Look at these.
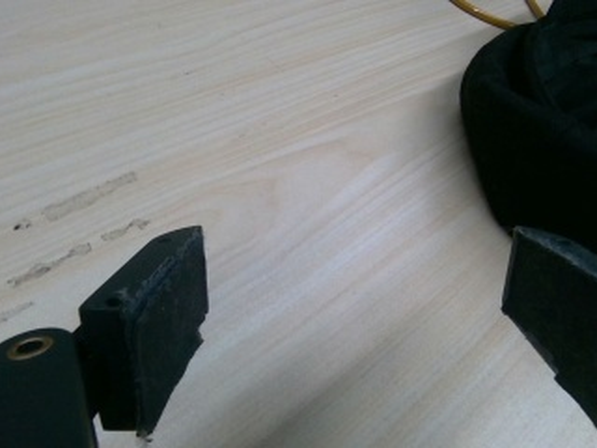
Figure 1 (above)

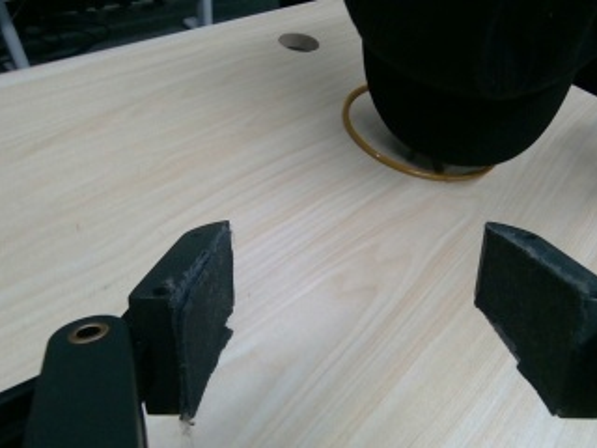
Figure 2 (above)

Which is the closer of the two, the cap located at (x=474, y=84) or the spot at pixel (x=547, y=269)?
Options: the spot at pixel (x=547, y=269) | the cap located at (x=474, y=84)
the spot at pixel (x=547, y=269)
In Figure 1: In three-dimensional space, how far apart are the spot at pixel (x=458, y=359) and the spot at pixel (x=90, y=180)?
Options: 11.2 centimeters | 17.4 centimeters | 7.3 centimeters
17.4 centimeters
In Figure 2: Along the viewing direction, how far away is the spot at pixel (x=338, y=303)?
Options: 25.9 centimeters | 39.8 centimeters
25.9 centimeters
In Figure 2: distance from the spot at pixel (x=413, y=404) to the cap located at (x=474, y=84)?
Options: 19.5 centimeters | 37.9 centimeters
19.5 centimeters
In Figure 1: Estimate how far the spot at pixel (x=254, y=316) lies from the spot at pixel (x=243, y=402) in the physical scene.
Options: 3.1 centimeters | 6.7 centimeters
3.1 centimeters
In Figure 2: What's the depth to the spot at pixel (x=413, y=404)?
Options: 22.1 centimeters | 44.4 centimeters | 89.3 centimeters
22.1 centimeters
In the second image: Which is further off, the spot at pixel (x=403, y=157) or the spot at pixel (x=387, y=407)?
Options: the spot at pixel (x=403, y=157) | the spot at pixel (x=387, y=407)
the spot at pixel (x=403, y=157)
